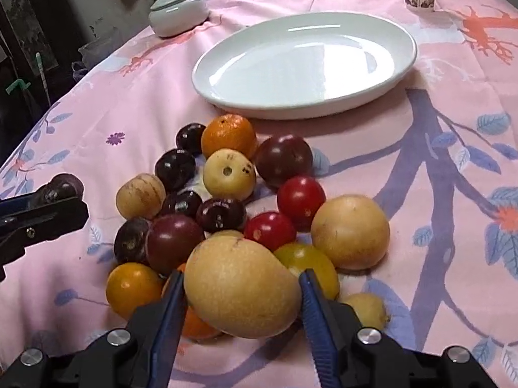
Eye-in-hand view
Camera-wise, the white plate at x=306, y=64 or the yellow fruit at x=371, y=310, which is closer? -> the yellow fruit
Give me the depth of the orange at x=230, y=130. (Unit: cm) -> roughly 24.2 centimeters
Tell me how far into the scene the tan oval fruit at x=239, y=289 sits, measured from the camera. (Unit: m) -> roughly 0.101 meters
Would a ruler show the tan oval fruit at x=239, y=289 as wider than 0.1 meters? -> no
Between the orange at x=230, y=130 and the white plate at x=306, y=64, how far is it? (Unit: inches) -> roughly 6.6 inches
